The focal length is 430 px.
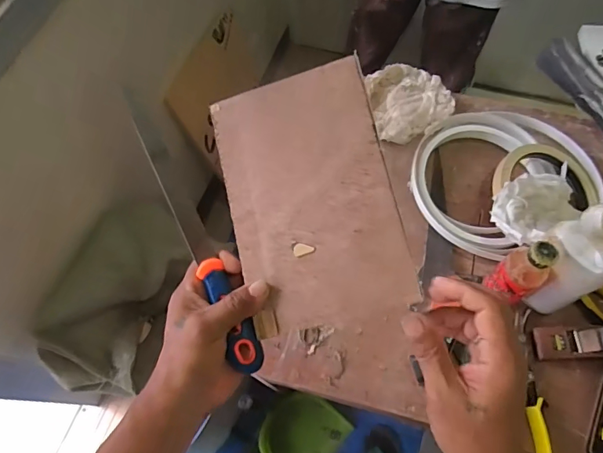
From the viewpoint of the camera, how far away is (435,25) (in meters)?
1.041

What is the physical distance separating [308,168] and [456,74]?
0.950m

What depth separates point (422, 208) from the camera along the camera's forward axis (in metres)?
0.713

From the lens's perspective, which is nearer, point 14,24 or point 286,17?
point 14,24

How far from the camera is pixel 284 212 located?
1.260 feet

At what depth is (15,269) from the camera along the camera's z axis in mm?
856

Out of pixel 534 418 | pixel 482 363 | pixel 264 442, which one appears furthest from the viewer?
pixel 264 442

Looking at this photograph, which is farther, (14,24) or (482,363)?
(14,24)

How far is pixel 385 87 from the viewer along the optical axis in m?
0.832

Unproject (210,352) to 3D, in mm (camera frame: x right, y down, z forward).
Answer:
(-72, 100, 348)

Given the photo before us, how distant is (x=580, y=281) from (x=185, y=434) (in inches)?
18.76

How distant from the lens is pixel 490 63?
182.8 cm

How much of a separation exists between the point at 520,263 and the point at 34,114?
2.748ft

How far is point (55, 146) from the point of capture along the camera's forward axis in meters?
0.853

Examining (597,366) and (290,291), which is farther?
(597,366)

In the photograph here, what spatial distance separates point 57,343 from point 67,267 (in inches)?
6.77

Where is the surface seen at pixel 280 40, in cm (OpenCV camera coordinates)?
(-8.2, -77.3, 179.5)

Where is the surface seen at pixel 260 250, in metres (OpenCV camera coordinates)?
(-0.036, 0.021, 0.385)

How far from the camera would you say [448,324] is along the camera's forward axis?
353 mm

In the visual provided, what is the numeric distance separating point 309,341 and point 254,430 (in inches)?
30.43

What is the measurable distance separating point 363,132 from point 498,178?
0.408m

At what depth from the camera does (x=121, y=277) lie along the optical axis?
1.054 meters

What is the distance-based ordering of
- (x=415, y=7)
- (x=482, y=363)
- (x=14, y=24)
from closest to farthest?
(x=482, y=363), (x=14, y=24), (x=415, y=7)
